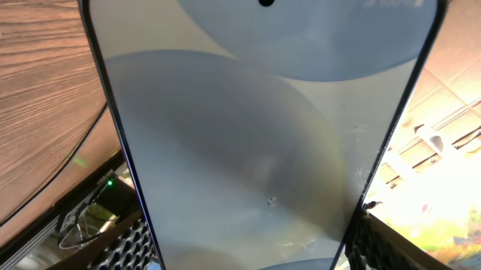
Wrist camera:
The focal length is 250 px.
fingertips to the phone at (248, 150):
38 millimetres
